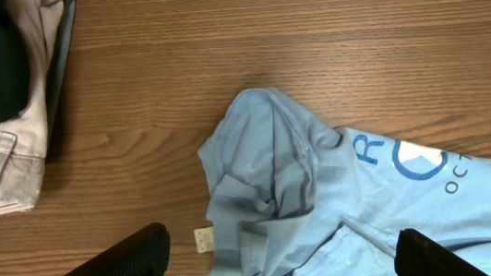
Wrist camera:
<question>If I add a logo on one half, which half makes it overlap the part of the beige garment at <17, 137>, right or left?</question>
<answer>Left.</answer>
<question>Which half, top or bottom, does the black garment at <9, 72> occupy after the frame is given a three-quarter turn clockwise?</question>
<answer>Bottom.</answer>
